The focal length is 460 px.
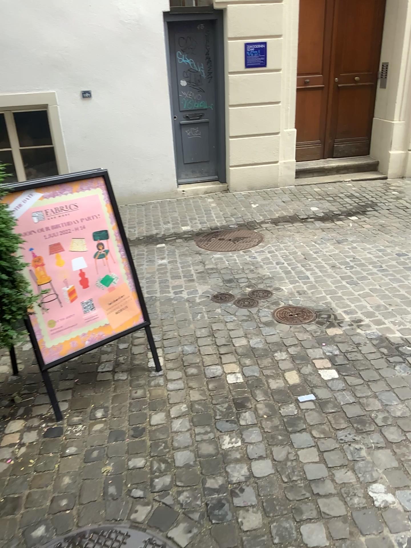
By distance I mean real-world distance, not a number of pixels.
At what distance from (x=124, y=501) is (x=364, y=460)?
99cm

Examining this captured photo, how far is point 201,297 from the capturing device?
3.46 meters

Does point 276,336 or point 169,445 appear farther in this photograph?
point 276,336

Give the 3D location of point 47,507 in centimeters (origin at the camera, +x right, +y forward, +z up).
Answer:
(-62, 178, -94)

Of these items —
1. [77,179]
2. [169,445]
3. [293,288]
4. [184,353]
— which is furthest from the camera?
[293,288]

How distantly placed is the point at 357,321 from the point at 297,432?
1.13 metres

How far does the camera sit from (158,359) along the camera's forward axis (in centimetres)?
271

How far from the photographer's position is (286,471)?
1870mm

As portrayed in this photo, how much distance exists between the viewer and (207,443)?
6.74 feet

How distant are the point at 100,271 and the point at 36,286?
346 mm

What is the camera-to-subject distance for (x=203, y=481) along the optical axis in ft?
6.07

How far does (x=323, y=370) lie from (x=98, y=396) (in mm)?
1220

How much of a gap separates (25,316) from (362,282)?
2.49 m

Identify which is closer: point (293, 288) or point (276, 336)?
point (276, 336)

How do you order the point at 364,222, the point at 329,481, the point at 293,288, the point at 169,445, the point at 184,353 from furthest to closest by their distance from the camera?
the point at 364,222 → the point at 293,288 → the point at 184,353 → the point at 169,445 → the point at 329,481

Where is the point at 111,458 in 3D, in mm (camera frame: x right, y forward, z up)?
(-409, 1998, -833)

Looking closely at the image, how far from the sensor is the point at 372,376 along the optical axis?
240 centimetres

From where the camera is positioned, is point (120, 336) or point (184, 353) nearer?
point (120, 336)

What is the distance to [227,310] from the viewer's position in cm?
322

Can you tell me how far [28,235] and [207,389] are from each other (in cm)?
119

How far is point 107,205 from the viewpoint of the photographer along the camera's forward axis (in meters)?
2.43

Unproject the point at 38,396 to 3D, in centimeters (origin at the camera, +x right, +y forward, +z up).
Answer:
(-90, 247, -69)

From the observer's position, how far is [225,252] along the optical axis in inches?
172
